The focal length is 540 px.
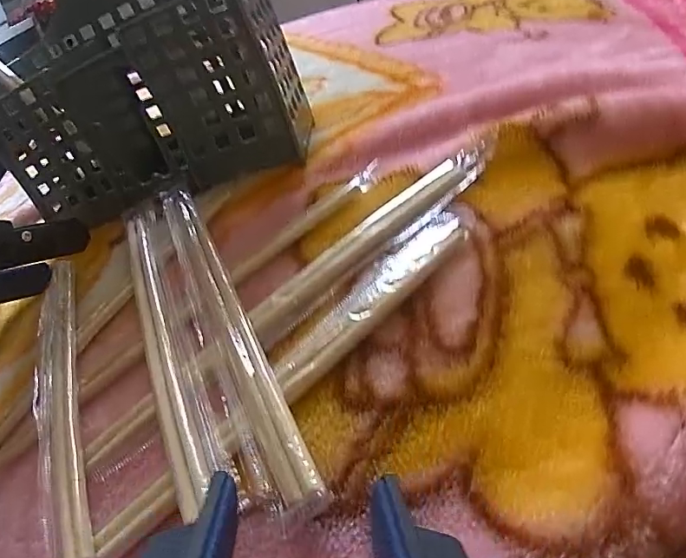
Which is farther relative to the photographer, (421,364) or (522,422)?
(421,364)

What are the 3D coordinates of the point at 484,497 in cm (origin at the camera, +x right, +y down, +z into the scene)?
(3.4, 5.1, 11.5)

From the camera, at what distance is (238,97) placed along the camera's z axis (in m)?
0.257

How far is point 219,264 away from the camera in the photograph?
21.5cm

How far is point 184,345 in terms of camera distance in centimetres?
18.3

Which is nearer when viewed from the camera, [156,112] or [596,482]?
[596,482]

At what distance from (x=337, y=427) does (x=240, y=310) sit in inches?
2.52

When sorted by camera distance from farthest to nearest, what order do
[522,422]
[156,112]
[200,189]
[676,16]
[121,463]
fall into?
[676,16] → [200,189] → [156,112] → [121,463] → [522,422]

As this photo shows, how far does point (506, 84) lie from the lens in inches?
10.89

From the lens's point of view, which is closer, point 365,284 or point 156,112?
point 365,284

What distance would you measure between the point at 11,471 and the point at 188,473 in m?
0.091

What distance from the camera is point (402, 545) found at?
8.7cm

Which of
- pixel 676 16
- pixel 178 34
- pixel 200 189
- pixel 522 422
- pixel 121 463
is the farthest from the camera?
pixel 676 16

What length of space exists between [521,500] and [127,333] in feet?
0.554

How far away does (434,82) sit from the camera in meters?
0.316

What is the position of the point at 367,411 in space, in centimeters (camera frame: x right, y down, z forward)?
(0.7, 3.7, 14.7)

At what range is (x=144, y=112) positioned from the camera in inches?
10.24

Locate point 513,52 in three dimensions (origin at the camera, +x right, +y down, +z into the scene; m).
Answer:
(0.116, -0.157, 0.327)

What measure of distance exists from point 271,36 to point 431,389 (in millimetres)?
210

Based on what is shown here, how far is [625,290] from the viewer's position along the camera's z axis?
5.96 inches

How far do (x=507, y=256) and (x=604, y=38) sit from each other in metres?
0.253

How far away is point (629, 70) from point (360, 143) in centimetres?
16.9

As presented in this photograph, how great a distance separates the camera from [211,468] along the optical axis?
137 millimetres
